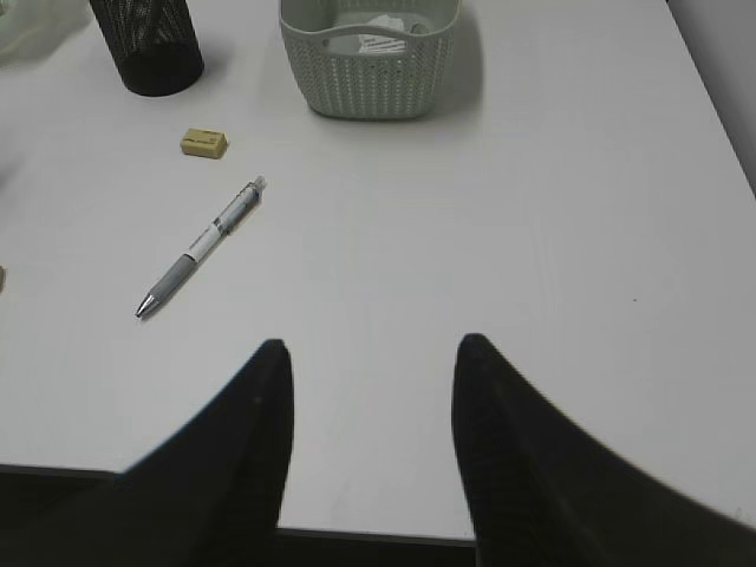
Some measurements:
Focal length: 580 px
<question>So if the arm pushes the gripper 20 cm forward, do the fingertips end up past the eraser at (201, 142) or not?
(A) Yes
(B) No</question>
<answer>(B) No</answer>
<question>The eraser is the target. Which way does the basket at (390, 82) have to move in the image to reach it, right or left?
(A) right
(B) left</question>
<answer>(B) left</answer>
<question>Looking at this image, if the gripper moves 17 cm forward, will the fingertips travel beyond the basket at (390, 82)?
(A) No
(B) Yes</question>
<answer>(A) No</answer>
